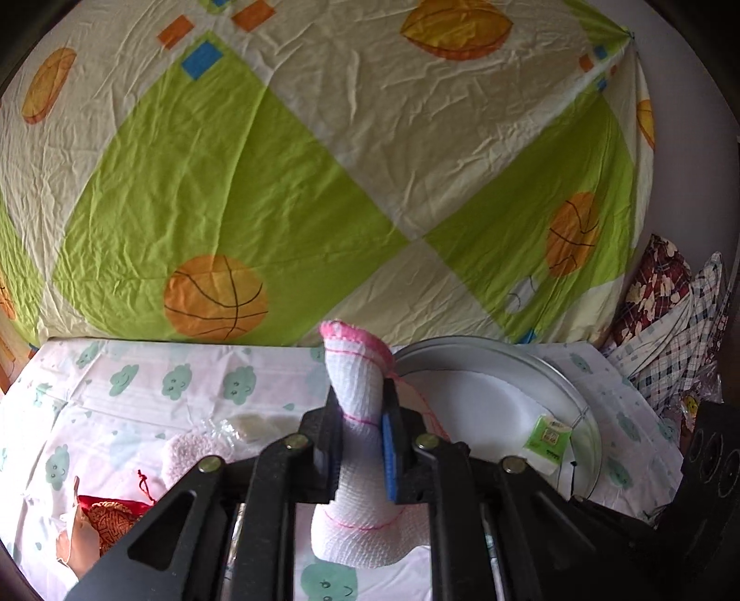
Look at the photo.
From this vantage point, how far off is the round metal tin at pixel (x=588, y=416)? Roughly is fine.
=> I'd estimate 24 centimeters.
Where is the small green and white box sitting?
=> It is inside the round metal basin.
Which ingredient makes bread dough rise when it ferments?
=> Yeast.
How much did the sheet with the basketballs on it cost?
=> Can't tell from the photo.
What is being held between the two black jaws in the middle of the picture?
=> It is a white cloth with pink stitching and a pink edge.
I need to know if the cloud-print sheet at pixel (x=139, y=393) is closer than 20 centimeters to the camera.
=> no
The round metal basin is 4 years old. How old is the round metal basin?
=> The round metal basin is 4 years old.
